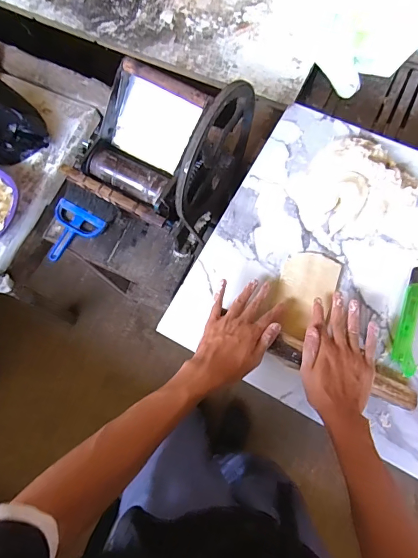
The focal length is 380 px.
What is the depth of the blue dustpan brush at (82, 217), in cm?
90.6
